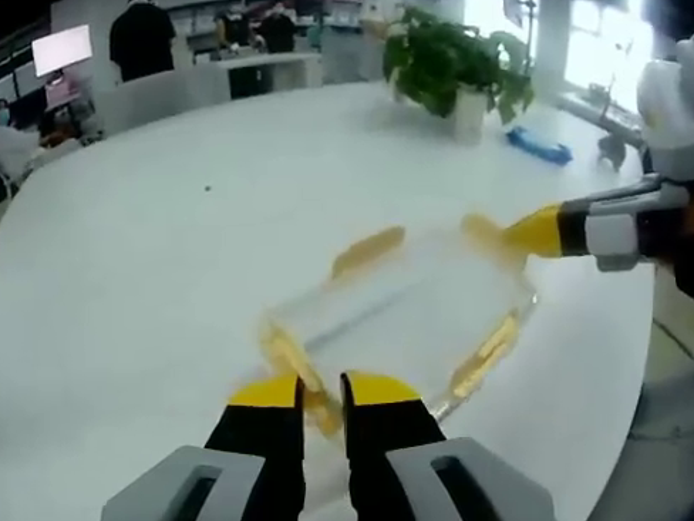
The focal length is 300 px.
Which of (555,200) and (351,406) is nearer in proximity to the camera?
(351,406)

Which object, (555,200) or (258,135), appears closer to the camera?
(555,200)

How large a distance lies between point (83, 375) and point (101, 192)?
15.24 inches

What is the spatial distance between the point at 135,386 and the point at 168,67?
93.72 inches

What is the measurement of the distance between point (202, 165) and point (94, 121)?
12.634ft

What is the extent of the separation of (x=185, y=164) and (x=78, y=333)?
0.379 meters

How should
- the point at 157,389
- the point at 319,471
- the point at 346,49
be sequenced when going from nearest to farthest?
the point at 319,471, the point at 157,389, the point at 346,49

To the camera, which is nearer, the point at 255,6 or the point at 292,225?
the point at 292,225

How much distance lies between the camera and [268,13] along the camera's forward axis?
318.6cm

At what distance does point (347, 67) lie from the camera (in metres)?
2.309

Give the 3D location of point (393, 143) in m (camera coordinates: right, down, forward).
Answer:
(0.096, -0.232, 0.566)

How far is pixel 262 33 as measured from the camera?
298.6cm

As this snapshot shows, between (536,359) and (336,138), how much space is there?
0.521 meters

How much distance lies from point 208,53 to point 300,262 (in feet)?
15.854

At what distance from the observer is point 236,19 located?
271.0cm

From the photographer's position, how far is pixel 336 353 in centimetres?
22.8

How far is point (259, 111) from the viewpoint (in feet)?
2.479

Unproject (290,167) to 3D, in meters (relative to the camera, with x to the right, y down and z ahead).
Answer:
(-0.090, -0.151, 0.468)

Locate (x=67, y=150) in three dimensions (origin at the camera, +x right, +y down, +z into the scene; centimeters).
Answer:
(-190.4, -71.0, 128.4)

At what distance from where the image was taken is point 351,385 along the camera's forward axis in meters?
0.098

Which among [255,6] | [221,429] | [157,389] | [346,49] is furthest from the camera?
[255,6]

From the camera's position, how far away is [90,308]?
0.229 m

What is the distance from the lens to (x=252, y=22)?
9.955ft
